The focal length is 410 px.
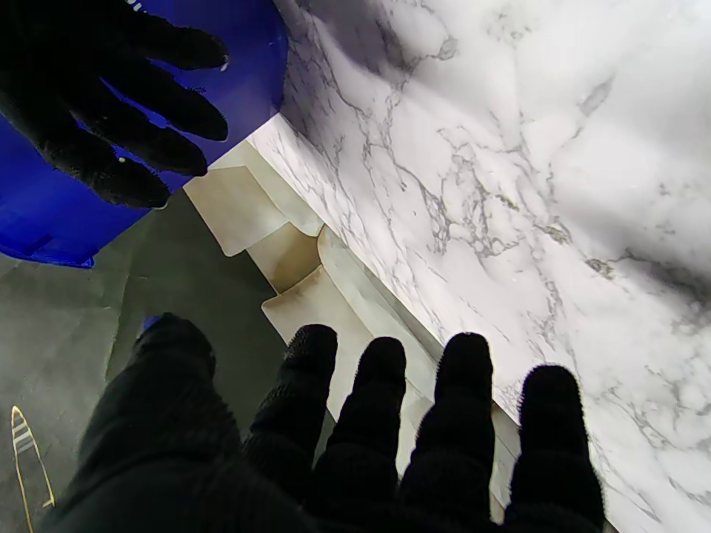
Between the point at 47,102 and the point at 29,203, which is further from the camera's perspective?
the point at 29,203

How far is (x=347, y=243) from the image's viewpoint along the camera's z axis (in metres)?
0.53

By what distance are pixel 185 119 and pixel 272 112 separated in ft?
0.63

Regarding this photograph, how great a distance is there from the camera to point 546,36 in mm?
147

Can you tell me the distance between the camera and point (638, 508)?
1.026 feet

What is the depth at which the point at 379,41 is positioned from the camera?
0.733ft

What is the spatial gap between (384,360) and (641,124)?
0.12 m

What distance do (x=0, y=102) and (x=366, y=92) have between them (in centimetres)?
19.3

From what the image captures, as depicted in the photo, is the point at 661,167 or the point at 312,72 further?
the point at 312,72

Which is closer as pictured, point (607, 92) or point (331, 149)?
point (607, 92)

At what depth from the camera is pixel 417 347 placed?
2.319 ft

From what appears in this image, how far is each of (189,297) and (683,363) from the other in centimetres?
72.5

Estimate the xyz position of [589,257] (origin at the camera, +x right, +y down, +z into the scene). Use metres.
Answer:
(0.109, -0.004, 0.196)

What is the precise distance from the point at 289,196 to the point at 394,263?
0.44 meters

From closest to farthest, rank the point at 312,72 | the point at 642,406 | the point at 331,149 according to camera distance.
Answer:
the point at 642,406, the point at 312,72, the point at 331,149

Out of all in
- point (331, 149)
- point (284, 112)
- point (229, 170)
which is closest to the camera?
point (331, 149)

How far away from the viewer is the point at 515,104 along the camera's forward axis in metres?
0.18

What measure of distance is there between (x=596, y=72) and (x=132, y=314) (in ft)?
2.54

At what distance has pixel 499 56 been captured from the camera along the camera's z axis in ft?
0.55

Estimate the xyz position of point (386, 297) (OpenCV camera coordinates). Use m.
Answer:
(0.056, 0.056, 0.736)

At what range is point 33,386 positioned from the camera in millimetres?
670

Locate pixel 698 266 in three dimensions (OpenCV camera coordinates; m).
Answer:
(0.125, 0.000, 0.153)

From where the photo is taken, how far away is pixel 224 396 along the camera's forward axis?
67.9cm
